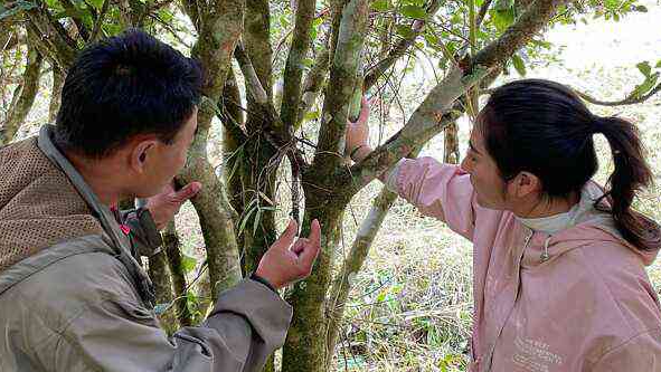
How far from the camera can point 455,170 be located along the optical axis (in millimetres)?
1863

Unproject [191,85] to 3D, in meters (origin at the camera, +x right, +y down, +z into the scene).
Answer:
(-0.25, -0.18, 1.23)

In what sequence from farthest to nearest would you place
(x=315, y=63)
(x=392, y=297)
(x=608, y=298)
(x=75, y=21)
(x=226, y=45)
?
(x=392, y=297) > (x=315, y=63) > (x=75, y=21) > (x=226, y=45) > (x=608, y=298)

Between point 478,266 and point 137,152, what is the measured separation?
89 cm

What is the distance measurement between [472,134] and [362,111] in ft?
1.84

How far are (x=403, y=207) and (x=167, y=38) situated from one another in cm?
267

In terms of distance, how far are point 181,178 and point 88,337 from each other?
0.73 meters

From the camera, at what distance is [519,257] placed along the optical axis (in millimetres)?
1505

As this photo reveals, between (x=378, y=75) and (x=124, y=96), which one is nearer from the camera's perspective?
(x=124, y=96)

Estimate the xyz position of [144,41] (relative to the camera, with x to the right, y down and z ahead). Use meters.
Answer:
(-0.33, -0.26, 1.20)

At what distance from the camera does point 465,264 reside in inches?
197

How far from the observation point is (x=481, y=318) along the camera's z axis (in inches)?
63.4

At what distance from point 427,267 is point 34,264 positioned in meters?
4.24

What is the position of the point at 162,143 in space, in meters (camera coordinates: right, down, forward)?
(-0.31, -0.08, 1.21)

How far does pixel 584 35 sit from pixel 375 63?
8.20 meters

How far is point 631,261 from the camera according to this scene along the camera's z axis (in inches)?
52.6

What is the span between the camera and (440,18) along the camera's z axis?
109 inches

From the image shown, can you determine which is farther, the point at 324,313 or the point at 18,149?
the point at 324,313

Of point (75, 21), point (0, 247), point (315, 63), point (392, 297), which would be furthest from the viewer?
point (392, 297)

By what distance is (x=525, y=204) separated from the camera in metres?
1.44

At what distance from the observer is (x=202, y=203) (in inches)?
67.9

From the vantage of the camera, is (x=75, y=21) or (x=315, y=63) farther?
(x=315, y=63)

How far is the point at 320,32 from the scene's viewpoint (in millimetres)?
3880
